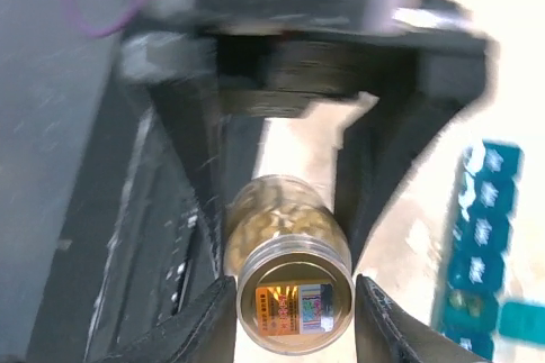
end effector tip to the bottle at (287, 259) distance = 0.013 m
